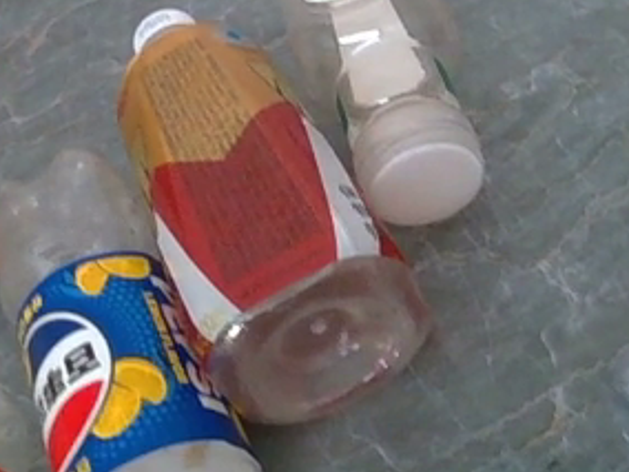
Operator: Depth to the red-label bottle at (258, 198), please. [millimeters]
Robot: 255
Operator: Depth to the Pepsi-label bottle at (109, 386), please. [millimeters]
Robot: 240
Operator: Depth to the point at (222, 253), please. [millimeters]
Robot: 248
